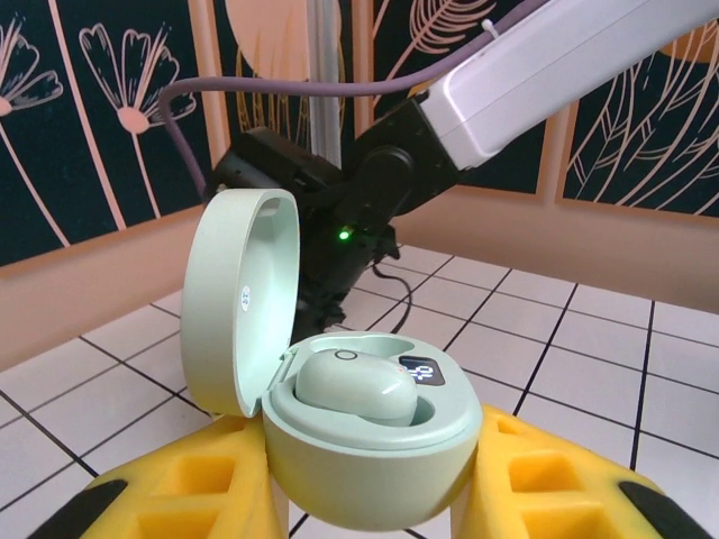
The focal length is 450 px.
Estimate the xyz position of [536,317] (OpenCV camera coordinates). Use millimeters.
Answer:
(237, 60, 587)

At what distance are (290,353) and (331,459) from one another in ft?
0.12

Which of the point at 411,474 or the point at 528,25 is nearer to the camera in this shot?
the point at 411,474

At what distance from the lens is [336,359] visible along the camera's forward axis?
7.6 cm

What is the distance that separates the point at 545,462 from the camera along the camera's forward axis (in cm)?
6.9

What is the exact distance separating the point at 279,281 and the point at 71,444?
1.328ft

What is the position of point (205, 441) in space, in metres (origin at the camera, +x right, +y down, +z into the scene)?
(-0.025, 0.028, 0.072)

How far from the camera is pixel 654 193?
635mm

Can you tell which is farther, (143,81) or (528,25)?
(143,81)

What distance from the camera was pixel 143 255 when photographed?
62.3 centimetres

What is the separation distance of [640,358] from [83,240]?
67.9 centimetres

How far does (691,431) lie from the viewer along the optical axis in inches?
15.76

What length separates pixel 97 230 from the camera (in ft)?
1.84

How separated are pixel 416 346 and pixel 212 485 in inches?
2.11

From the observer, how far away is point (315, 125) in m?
0.87

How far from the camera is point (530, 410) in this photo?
1.407 feet

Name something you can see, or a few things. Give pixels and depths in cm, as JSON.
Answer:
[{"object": "mint charging case", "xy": [371, 449], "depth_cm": 6.3}, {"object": "mint earbud", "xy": [354, 387], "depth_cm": 7.1}]

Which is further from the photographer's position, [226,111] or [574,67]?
[226,111]
